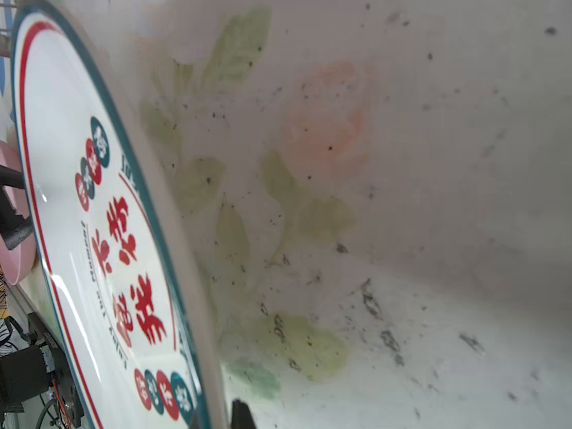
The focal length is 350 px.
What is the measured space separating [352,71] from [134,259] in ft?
0.350

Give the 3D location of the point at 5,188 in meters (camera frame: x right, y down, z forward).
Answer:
(-0.221, -0.020, 0.237)

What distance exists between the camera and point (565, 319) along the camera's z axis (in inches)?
4.43

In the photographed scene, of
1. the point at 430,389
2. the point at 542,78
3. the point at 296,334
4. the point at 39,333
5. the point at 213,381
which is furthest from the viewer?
the point at 39,333

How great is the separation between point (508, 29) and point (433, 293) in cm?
7.8

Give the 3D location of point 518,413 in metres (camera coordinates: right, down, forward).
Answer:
(0.070, 0.058, 0.122)

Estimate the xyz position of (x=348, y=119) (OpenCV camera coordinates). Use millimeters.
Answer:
(23, -34, 142)

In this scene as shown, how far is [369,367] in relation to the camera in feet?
0.491

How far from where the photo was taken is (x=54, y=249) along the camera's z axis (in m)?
0.184

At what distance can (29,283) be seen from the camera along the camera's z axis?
47.1cm

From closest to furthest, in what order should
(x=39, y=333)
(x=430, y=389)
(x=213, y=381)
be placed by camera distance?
(x=213, y=381) < (x=430, y=389) < (x=39, y=333)

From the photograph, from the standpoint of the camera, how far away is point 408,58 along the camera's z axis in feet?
0.417

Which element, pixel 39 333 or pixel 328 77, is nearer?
pixel 328 77

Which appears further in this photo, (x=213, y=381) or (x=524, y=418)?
(x=524, y=418)

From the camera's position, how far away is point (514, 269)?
0.118m

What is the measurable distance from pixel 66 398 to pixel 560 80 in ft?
1.720

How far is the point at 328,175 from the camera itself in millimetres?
150

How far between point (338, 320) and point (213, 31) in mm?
147

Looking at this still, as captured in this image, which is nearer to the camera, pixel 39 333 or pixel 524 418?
pixel 524 418

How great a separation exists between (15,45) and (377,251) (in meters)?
0.159

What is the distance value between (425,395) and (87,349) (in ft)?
0.557

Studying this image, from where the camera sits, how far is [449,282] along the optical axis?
128 mm

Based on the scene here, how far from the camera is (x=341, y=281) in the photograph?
0.153m
